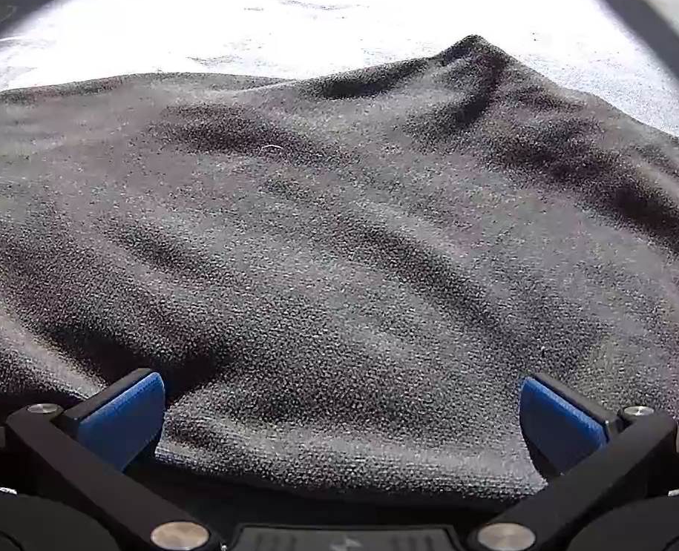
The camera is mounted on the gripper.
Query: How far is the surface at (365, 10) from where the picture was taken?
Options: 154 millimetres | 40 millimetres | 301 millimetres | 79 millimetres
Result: 301 millimetres
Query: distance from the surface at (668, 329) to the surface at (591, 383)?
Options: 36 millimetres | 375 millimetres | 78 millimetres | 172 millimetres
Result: 36 millimetres
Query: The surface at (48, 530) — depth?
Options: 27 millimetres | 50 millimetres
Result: 50 millimetres
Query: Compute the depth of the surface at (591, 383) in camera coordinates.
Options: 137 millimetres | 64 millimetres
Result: 137 millimetres
